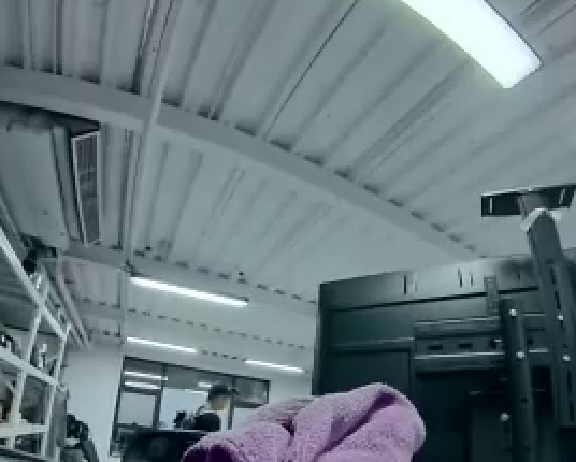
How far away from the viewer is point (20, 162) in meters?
1.763

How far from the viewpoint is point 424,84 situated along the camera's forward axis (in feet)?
5.635

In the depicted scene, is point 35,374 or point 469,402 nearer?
point 469,402

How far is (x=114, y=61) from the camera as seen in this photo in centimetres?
168.1

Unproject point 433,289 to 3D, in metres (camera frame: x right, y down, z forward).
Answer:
(0.402, 0.143, 0.854)

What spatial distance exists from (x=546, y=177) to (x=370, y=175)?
4.020 feet

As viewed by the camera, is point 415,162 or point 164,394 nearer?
point 415,162

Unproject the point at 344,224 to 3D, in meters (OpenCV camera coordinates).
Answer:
(0.470, -0.062, 2.752)

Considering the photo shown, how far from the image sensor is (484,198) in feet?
2.758

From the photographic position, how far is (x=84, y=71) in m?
1.715

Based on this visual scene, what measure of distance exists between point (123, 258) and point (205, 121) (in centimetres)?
191.5

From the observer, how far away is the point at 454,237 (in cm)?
269.8

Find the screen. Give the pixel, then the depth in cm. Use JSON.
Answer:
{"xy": [452, 396], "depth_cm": 64.2}

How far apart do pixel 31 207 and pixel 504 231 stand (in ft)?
12.093

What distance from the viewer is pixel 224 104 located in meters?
1.913

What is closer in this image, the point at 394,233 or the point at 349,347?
the point at 349,347

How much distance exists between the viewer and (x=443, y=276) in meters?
0.870

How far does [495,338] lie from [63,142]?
7.381ft
